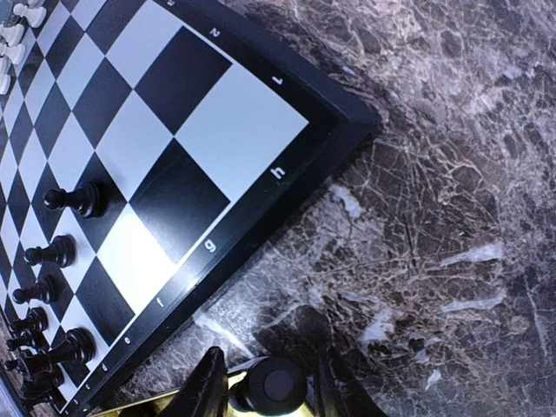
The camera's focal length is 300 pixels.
Sideways move to line up with the black pawn at <58, 252>, please. -> left 9.8 cm
What's the approach-axis offset to the black pawn at <58, 252> from the fingertips? -> around 3.1 cm
What is the two-direction offset between the gripper axis and the board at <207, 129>? -> left 2.1 cm, up 7.1 cm
Tell me how far into the scene the board sits, measured from the camera. -> around 9.1 cm
